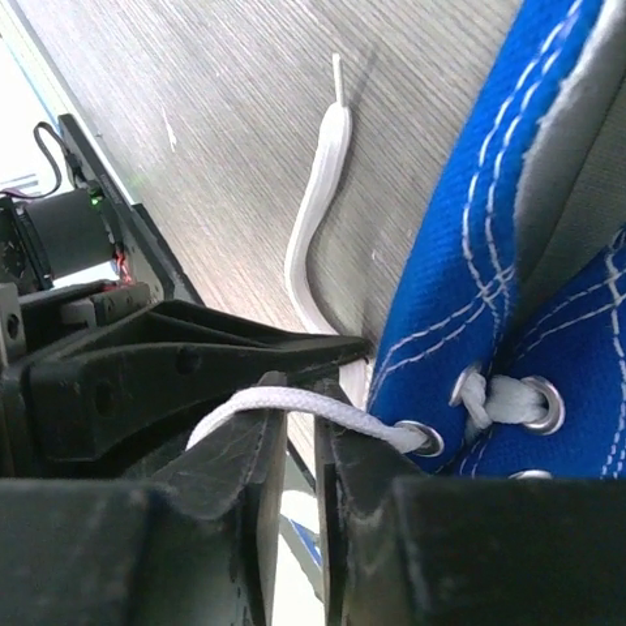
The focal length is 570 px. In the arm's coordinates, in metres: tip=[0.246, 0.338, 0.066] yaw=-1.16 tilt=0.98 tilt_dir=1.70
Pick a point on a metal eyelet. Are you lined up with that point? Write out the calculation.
Metal eyelet: at (540, 406)
Where the gripper would land if lowered vertically: (441, 310)
Error right in the picture ≈ 0.061 m
Error up in the picture ≈ 0.037 m (measured in the arm's xy plane; from this camera angle, the point appears below the landing spot)
Picture right, in the arm's axes = (cos(yaw), sin(yaw)) = (cos(-1.16), sin(-1.16)) = (0.399, -0.917)
Picture up, in the arm's axes = (-sin(yaw), cos(yaw)) = (0.917, 0.399)
Move = error right × picture right + error up × picture up = 0.061 × (0.399, -0.917) + 0.037 × (0.917, 0.399) = (0.058, -0.041) m
New position = tip + move = (0.246, 0.338) + (0.058, -0.041) = (0.304, 0.297) m
Distance to move = √(0.058² + (-0.041)²) = 0.071 m
Lined up (within 0.02 m)? 0.071 ≥ 0.02, so no
